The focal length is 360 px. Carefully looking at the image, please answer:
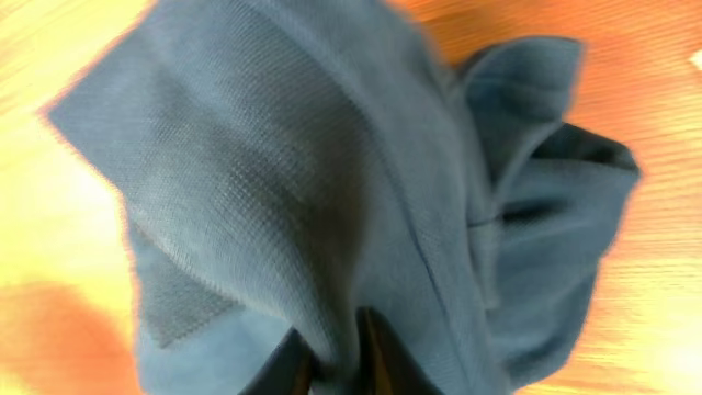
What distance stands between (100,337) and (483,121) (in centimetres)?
34.9

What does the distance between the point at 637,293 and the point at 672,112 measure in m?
0.084

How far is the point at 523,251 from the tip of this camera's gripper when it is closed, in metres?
0.125

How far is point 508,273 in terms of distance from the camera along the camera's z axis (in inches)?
7.29

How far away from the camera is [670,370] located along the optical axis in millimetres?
169

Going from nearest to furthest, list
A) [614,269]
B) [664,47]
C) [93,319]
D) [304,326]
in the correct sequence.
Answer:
[304,326] → [664,47] → [614,269] → [93,319]

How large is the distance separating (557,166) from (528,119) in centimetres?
2.7

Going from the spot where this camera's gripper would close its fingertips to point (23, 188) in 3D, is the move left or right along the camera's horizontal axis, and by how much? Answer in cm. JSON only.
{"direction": "left", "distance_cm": 28.1}

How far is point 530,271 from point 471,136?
2.99 inches

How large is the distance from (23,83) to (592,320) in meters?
0.426

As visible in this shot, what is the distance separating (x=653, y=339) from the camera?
169mm

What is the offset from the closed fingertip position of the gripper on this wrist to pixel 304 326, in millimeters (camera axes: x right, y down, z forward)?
(-9, -7, -19)

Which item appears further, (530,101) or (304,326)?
(530,101)

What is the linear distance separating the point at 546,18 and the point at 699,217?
0.111 metres

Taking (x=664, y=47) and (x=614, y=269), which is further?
(x=614, y=269)

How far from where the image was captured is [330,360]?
7.2cm

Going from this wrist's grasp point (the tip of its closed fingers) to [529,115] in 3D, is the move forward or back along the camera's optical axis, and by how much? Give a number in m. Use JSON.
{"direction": "forward", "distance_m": 0.075}

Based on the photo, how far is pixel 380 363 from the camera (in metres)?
0.065

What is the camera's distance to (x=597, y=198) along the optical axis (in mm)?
168

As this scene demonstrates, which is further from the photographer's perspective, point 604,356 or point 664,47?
point 604,356

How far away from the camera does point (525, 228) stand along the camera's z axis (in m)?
0.177

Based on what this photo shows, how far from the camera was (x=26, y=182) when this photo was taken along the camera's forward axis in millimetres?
302

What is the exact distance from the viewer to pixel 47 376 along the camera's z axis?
341mm

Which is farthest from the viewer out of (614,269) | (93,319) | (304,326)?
(93,319)

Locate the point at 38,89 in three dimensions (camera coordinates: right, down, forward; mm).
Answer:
(-244, -85, 278)

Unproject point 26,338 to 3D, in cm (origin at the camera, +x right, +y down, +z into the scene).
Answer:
(-31.1, 13.8, 34.2)

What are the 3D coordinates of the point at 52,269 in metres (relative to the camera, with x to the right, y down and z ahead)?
(-0.261, 0.064, 0.311)
